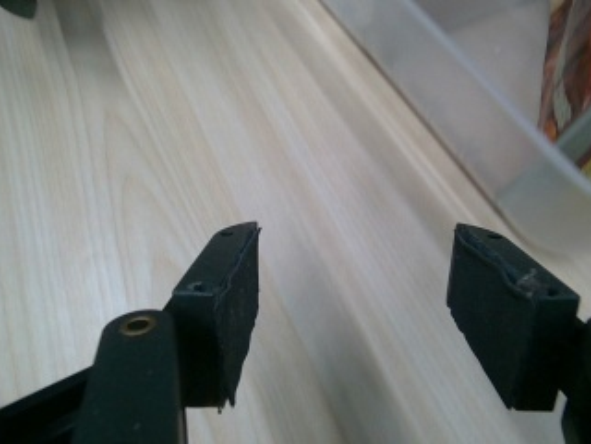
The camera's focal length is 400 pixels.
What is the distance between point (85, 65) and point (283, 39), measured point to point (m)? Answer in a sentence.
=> It's about 0.104 m.
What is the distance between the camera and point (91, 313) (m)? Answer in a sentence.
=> Point (91, 313) sits about 0.153 m away.
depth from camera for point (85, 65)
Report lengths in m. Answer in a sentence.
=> Point (85, 65) sits about 0.214 m away.
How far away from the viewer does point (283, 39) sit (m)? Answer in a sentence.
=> The camera is 0.217 m from point (283, 39).
